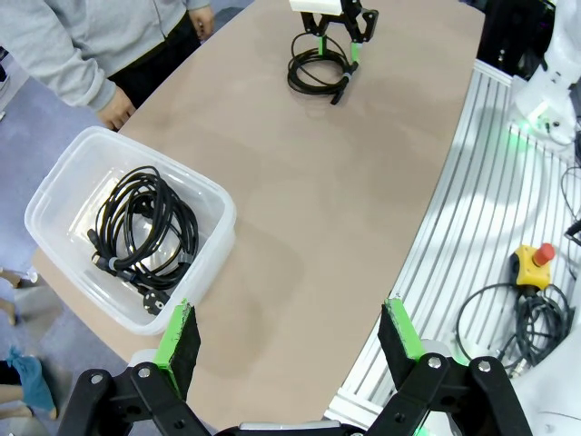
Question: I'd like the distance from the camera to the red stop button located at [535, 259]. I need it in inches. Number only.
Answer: 20.5

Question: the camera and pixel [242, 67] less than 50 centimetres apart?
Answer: No.

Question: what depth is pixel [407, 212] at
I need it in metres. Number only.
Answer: 0.496

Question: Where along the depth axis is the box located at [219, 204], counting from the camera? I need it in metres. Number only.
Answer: 0.423

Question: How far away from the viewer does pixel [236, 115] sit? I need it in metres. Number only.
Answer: 0.591

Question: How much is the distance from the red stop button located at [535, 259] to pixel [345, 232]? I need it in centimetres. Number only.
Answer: 40.7

